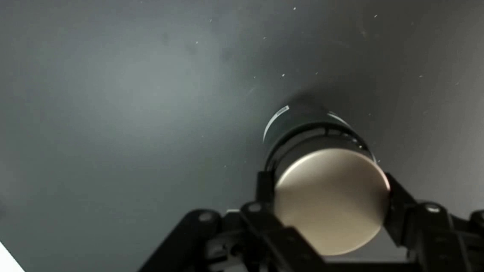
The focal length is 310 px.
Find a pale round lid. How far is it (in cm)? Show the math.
Location: (332, 189)
Edge pixels: (292, 163), (377, 232)
Size in pixels = √((377 - 292)² + (232 - 163)²) = 109 px
Actual size ≈ 5.3 cm
Distance from the camera = focal length · actual size / size in pixels = 310 · 5.3 / 109 = 15.1 cm
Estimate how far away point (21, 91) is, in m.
0.287
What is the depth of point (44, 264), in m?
0.341
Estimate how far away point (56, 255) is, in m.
0.338
